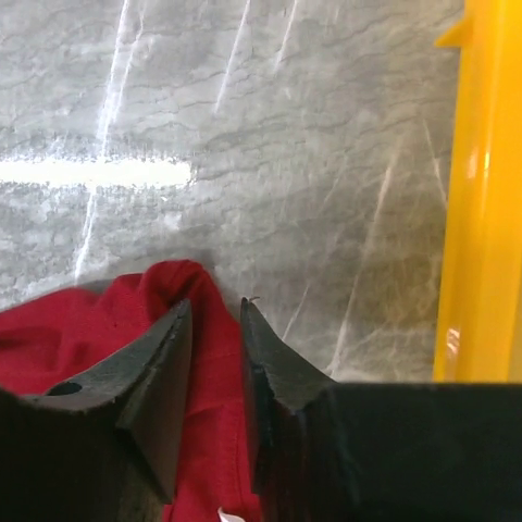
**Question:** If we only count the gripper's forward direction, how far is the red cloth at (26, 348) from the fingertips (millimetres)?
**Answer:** about 14 mm

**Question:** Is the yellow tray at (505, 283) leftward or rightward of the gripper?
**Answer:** right

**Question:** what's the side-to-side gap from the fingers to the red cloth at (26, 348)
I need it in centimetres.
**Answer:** left by 9.1 cm

